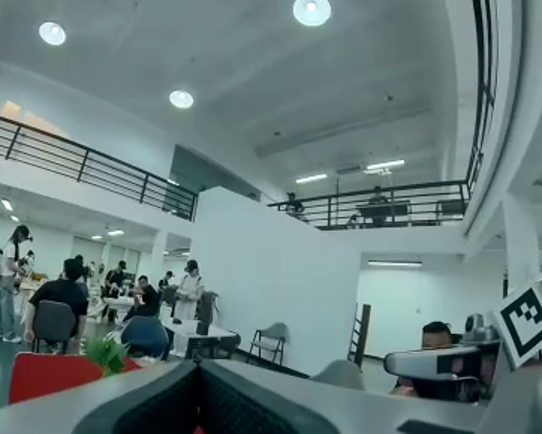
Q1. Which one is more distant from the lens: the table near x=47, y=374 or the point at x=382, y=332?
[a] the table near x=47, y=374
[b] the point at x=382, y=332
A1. [b]

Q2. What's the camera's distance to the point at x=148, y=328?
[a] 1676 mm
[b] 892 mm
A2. [a]

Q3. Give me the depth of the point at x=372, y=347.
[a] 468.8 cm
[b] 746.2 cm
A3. [a]

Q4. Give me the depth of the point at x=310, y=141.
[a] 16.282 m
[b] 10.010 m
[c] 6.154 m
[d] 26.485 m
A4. [c]

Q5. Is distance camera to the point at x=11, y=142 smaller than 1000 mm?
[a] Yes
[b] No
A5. [b]

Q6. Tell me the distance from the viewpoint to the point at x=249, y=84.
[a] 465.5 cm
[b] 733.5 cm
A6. [a]

